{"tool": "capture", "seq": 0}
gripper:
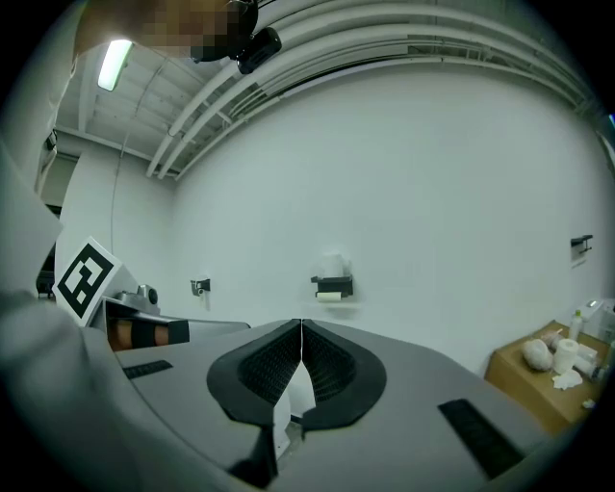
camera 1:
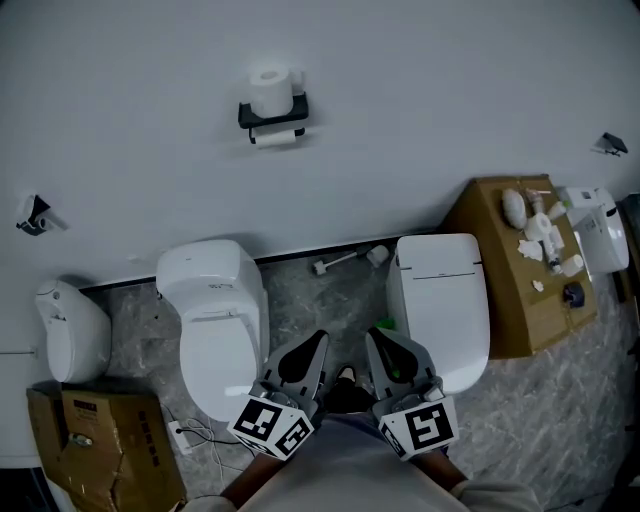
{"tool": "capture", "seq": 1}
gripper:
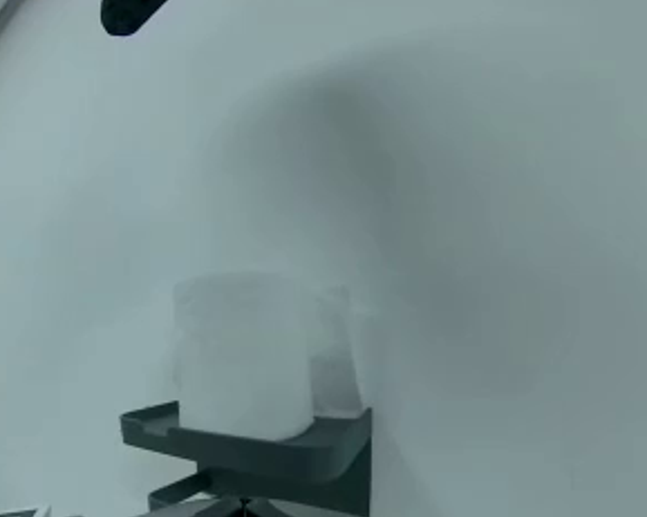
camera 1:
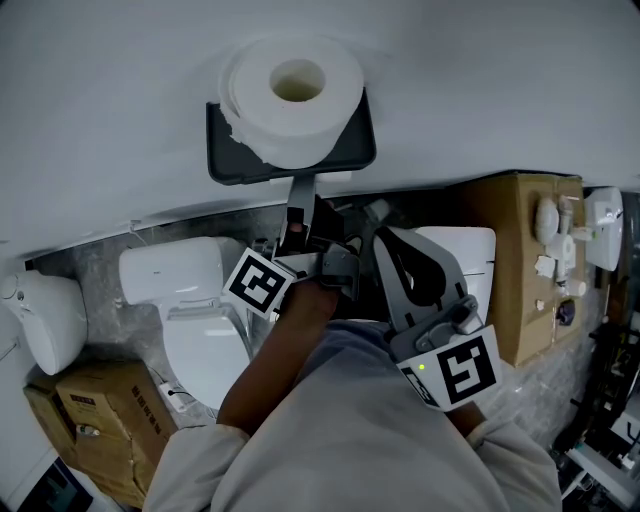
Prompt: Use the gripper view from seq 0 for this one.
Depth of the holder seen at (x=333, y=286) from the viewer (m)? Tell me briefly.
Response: Roughly 0.649 m from the viewpoint.

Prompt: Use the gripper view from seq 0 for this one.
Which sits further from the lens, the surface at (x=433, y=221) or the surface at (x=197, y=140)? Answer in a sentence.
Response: The surface at (x=197, y=140) is more distant.

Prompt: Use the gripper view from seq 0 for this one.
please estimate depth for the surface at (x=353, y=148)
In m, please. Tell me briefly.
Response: 0.674 m or so.

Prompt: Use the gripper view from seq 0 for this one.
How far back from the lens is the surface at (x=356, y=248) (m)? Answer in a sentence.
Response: It's about 0.632 m away.

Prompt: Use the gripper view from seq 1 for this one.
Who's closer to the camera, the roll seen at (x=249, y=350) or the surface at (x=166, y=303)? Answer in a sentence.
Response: The roll seen at (x=249, y=350) is in front.

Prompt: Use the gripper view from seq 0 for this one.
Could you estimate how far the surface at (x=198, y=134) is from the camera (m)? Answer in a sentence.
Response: The depth is 1.349 m.

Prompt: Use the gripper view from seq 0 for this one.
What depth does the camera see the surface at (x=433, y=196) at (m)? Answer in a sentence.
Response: It's about 0.505 m away.

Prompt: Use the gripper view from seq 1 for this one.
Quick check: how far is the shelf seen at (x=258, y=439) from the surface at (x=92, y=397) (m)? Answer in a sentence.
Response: They're about 0.312 m apart.

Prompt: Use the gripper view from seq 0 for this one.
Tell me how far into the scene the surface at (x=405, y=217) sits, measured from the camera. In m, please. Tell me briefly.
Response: 0.555 m from the camera.

